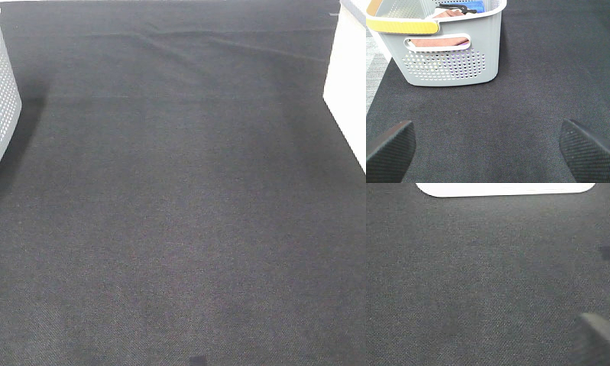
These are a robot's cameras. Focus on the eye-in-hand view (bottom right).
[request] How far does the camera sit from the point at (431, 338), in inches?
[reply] 15.1 in.
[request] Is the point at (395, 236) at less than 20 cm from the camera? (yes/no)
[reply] no
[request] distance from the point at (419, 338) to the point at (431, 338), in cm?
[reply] I get 1.0 cm.
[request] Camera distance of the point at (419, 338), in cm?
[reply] It's about 38.3 cm away.
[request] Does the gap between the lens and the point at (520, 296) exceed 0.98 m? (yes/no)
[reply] no
